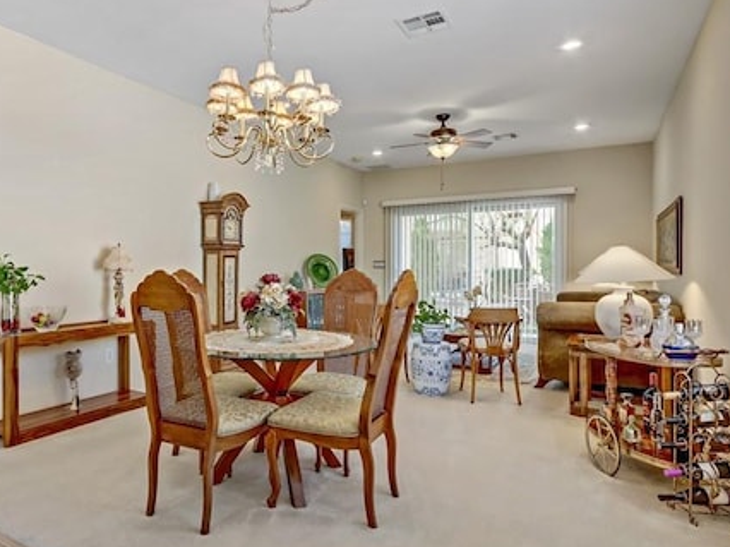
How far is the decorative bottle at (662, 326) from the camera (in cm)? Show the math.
Edge pixels: (669, 295), (655, 352)
True size ≈ 34.2 cm
Apparent size = √((669 − 655)² + (352 − 295)²) = 59 px
Focal length ≈ 520 px
Distance = focal length × true size ÷ apparent size = 520 × 34.2 ÷ 59 = 301.4 cm
